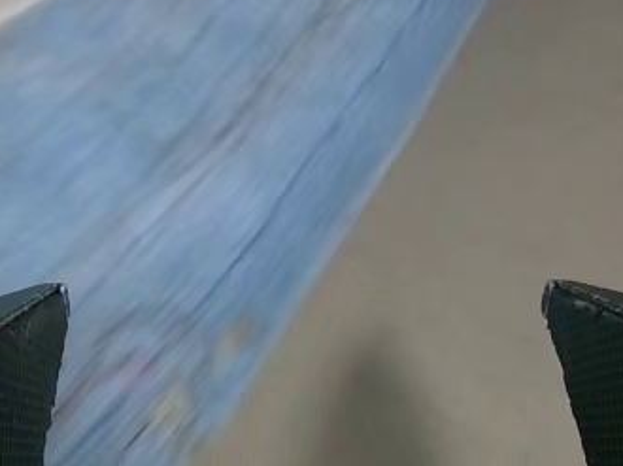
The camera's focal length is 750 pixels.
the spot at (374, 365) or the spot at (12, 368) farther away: spot at (374, 365)
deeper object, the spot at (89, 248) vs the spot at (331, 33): spot at (331, 33)
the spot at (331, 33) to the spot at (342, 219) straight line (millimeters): 40
